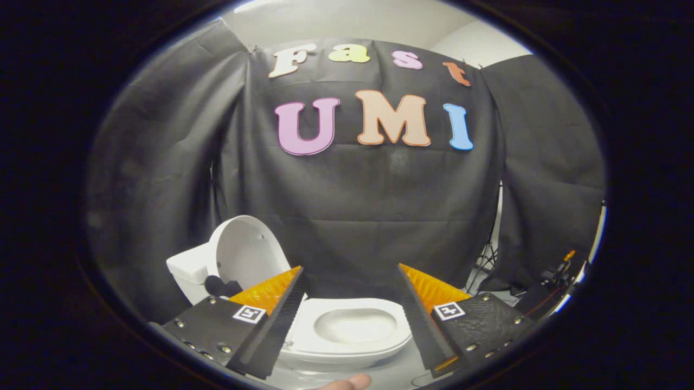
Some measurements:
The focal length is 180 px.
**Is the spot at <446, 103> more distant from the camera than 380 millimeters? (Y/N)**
Y

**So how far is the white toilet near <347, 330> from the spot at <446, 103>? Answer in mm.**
1241

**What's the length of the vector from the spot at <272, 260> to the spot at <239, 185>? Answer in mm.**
439

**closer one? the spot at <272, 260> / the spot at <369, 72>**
spot at <272, 260>

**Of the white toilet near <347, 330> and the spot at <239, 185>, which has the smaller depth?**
white toilet near <347, 330>

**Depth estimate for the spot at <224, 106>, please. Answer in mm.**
574

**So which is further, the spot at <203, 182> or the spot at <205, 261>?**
spot at <203, 182>

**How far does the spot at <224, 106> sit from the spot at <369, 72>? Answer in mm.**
763

